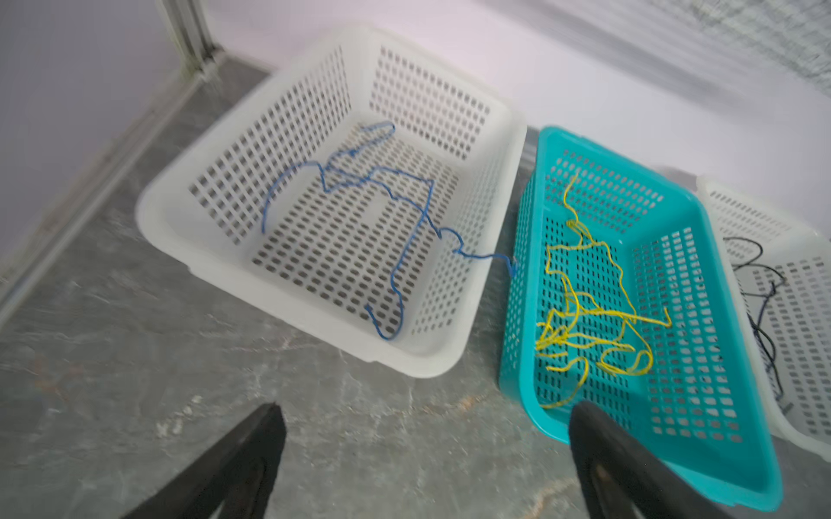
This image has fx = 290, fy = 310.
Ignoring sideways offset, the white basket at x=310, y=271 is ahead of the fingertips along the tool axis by 22 centimetres.
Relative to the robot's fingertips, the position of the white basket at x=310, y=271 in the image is higher.
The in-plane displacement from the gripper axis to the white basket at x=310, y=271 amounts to 12 centimetres left and 7 centimetres down.
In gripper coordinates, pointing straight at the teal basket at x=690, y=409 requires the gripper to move down.
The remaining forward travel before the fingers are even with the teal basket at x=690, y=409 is 15 centimetres.
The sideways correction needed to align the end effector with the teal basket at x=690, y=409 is 30 centimetres right.
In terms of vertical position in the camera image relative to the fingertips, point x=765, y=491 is further down.
